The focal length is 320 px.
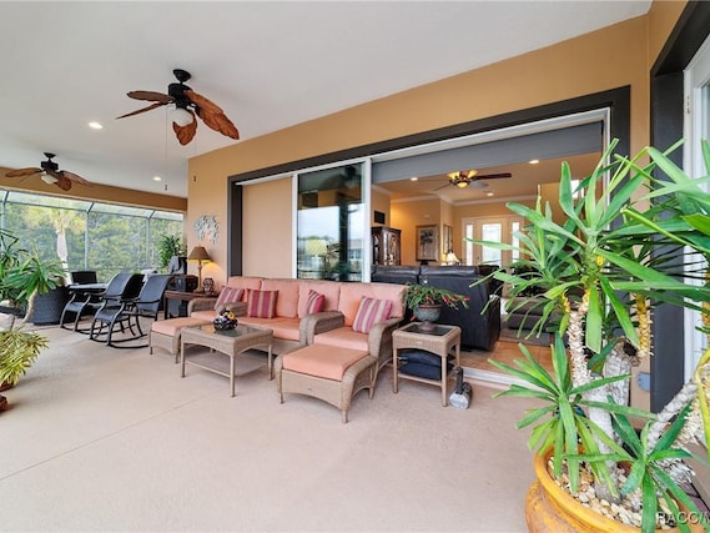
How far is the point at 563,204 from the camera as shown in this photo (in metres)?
1.01

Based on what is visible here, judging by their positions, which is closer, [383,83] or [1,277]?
[1,277]

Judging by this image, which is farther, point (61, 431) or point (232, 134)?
point (232, 134)

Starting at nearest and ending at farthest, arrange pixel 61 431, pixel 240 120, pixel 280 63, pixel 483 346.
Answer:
pixel 61 431
pixel 280 63
pixel 483 346
pixel 240 120

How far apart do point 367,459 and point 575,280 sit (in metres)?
1.51

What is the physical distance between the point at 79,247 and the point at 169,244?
2.05m

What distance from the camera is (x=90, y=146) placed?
18.4ft

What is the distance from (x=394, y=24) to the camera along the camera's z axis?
2.66m

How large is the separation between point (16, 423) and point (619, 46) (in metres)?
5.38

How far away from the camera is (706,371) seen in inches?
33.9

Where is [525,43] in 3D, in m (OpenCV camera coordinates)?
(1.52, -1.99, 2.87)

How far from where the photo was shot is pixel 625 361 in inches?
43.9

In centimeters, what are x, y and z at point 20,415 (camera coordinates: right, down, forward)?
(-250, 111, 234)

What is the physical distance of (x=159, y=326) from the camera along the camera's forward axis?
357 centimetres

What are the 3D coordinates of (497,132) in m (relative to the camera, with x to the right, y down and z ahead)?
(1.44, -1.35, 3.26)

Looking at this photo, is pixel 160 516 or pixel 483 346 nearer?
pixel 160 516

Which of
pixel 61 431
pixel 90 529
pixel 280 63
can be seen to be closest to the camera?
pixel 90 529

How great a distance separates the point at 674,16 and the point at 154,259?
11.5m

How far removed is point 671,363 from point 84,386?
4684 mm

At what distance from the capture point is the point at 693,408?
0.90 metres

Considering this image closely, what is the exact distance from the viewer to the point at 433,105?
3524 millimetres

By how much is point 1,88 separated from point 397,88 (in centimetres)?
457

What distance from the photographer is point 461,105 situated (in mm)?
3348
